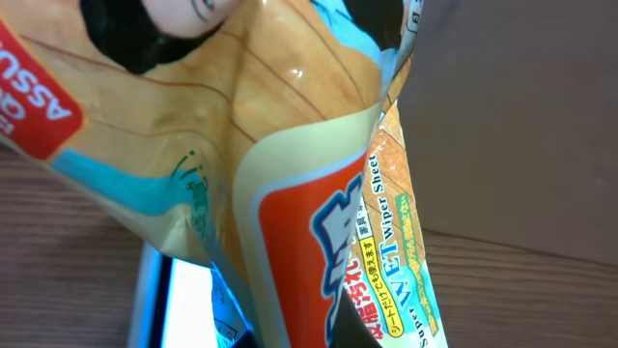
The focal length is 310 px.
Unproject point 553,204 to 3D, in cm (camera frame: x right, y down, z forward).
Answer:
(21.9, 2.8, 27.4)

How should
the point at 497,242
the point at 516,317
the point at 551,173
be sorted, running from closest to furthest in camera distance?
the point at 551,173, the point at 516,317, the point at 497,242

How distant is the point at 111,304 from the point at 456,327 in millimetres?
256

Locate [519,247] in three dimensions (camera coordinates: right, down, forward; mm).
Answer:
(225, 79, 327)

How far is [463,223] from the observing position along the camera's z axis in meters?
0.30

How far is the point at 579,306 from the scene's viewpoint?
0.31 metres

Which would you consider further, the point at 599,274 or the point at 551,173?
the point at 599,274

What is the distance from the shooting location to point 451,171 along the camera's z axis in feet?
0.80

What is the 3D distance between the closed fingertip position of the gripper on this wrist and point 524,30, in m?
0.16

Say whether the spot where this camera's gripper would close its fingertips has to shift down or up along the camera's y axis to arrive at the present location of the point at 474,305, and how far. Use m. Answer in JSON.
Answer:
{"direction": "down", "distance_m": 0.082}

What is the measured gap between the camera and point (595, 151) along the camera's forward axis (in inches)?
8.72

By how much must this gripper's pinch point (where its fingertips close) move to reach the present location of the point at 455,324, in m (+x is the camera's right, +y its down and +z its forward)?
(0.123, 0.090, 0.161)

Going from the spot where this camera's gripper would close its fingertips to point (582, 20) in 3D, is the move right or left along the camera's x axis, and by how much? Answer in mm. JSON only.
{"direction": "right", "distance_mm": 133}

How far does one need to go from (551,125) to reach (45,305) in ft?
1.09

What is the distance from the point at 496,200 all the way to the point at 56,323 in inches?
13.01

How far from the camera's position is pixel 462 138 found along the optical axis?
215 millimetres

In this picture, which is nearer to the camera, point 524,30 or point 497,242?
point 524,30

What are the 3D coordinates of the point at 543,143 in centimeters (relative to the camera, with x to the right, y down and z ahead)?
(16.5, -2.0, 21.6)

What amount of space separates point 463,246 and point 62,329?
0.32 m

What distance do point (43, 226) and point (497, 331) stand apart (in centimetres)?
35.6

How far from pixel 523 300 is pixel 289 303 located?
328mm

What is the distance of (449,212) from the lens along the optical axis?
0.946 feet

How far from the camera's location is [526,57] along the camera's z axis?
165 millimetres

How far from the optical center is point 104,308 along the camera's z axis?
0.624 feet

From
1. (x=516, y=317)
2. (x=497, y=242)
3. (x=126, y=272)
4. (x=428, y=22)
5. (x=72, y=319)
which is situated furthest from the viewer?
(x=497, y=242)

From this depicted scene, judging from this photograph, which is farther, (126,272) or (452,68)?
(126,272)

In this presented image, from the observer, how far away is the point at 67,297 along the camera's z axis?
0.19 meters
